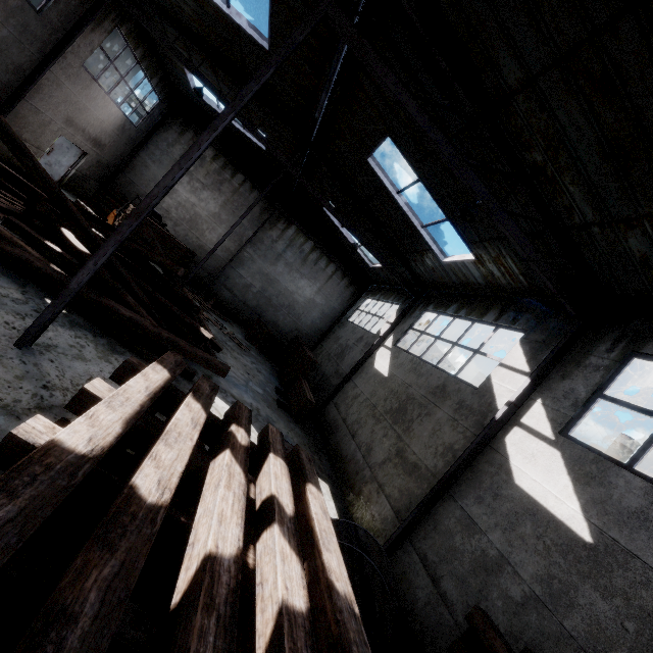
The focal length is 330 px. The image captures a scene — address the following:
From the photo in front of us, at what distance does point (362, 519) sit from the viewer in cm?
845

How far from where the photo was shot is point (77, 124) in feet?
46.6

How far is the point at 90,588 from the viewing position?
49.4 inches

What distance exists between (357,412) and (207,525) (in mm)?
10685

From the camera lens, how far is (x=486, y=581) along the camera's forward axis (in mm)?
5414

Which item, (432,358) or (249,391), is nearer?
(249,391)

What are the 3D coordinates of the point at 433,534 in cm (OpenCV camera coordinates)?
(219, 426, 670)

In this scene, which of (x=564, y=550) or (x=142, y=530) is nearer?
(x=142, y=530)

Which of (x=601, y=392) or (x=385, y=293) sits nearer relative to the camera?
(x=601, y=392)

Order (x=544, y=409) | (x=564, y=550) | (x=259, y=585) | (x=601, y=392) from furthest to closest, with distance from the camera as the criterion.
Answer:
1. (x=544, y=409)
2. (x=601, y=392)
3. (x=564, y=550)
4. (x=259, y=585)

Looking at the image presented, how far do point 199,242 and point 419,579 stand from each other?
1985cm

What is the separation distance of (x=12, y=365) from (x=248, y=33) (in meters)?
10.6

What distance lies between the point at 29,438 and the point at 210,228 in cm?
2045

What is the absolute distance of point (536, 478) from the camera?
591 centimetres

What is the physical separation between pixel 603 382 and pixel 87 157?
22.0m

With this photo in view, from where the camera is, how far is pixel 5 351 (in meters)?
4.86

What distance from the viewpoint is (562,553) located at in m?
4.90

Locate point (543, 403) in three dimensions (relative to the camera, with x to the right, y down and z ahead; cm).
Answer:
(451, 160, 679)

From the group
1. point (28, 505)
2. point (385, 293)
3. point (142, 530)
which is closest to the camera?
point (28, 505)

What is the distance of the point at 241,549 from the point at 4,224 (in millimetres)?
9156

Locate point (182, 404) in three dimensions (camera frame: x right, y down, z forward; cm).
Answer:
(-132, 71, 298)

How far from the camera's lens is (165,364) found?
3344 millimetres

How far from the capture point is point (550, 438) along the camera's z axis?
6191 mm
